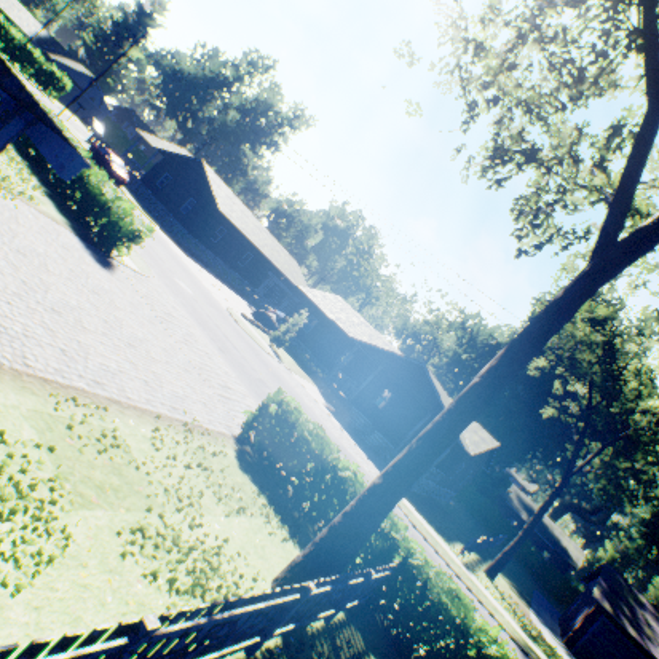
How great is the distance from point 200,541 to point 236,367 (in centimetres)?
1352

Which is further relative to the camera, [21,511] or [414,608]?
[414,608]

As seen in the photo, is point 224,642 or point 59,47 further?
point 59,47

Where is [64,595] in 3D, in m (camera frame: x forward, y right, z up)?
(6.02, -2.89, -2.91)

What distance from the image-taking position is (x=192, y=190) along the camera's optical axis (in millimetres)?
47742

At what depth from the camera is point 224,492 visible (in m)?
11.4

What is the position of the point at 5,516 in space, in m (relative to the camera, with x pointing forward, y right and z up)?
(6.26, -3.70, -2.12)

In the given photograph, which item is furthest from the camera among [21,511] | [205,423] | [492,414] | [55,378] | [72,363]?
[492,414]

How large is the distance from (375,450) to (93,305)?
24.9m

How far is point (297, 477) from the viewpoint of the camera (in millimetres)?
13872

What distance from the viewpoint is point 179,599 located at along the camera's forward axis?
743 centimetres

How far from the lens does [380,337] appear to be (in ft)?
159

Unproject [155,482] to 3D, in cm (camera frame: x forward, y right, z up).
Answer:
(946, -305, -268)

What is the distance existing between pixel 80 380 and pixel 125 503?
10.4 feet

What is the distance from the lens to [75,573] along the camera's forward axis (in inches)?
252

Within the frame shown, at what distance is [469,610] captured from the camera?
11504 millimetres

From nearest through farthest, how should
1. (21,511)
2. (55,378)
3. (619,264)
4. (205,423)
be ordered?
(21,511) → (619,264) → (55,378) → (205,423)

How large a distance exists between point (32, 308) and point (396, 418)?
32.7 metres

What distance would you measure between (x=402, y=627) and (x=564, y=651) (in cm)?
2497

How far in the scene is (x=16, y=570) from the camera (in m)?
5.80

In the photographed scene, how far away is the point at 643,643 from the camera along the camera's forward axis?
97.5 feet

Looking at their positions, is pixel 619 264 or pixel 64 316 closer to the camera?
pixel 619 264

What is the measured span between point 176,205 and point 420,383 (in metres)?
28.4
